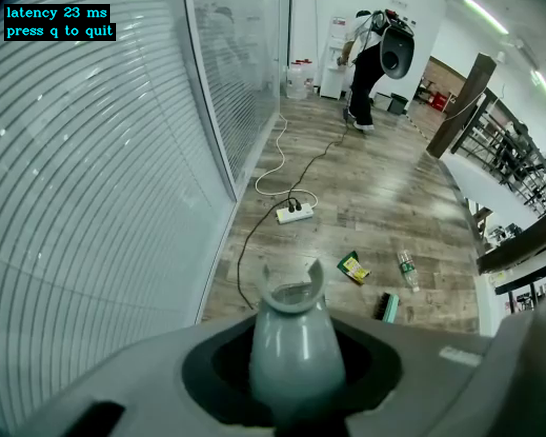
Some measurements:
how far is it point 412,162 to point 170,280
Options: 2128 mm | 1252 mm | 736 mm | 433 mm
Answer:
2128 mm
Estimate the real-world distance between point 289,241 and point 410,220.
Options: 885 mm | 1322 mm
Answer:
885 mm
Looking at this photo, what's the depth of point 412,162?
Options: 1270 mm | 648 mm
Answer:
1270 mm
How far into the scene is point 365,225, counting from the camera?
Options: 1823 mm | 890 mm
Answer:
890 mm
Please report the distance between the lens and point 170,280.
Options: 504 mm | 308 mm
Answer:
504 mm
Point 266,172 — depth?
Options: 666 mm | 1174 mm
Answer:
1174 mm
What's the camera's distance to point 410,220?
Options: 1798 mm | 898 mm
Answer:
898 mm
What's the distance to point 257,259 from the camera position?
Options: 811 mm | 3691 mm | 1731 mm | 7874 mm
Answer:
811 mm
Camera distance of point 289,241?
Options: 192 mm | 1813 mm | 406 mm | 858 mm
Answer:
858 mm
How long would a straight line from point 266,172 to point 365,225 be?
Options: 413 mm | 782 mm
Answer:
782 mm
